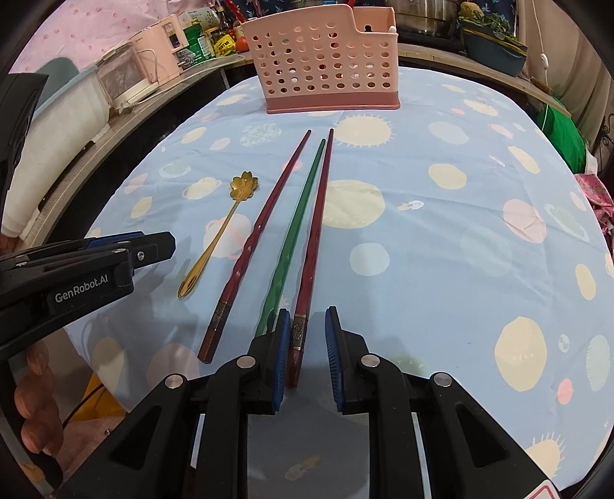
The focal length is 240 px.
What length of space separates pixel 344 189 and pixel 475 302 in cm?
12.5

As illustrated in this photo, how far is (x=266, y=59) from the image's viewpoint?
8.60 inches

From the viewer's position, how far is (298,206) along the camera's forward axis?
17.5 centimetres

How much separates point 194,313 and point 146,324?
48 mm

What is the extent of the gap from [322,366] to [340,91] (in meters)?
0.295

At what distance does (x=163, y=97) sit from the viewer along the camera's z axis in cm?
35.0

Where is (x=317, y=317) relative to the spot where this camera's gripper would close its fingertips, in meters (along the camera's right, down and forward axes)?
(0.004, -0.004, 0.000)

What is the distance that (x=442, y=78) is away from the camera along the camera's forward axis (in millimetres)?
328

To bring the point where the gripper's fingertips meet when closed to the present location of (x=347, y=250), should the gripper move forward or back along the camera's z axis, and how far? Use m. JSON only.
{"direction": "forward", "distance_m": 0.020}

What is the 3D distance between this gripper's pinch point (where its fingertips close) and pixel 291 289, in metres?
0.024

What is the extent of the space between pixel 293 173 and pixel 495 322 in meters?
0.192

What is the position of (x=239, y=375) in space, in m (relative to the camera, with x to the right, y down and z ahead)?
(-0.023, 0.038, 0.069)

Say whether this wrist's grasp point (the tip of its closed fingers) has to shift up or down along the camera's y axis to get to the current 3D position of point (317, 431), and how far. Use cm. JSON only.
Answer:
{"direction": "down", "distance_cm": 5.0}

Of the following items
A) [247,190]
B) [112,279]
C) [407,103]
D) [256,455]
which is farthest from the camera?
[407,103]

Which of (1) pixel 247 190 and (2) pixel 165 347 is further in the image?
(1) pixel 247 190

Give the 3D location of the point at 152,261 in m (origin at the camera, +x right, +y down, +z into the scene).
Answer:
(-0.097, 0.002, 0.124)

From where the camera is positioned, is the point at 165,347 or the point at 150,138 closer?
the point at 165,347

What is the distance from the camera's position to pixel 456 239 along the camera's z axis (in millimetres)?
138

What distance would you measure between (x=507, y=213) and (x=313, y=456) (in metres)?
0.213

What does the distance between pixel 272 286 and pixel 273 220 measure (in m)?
0.055

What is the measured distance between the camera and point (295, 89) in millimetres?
253

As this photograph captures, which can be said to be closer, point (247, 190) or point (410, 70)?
point (247, 190)

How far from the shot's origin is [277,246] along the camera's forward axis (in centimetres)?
16.1

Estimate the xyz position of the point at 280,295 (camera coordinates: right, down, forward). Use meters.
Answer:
(-0.017, 0.022, 0.140)

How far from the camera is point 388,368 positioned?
0.072 m

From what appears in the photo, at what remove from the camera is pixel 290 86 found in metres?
0.249

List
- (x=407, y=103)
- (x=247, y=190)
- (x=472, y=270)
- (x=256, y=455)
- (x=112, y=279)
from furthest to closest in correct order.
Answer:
(x=407, y=103) → (x=247, y=190) → (x=472, y=270) → (x=256, y=455) → (x=112, y=279)
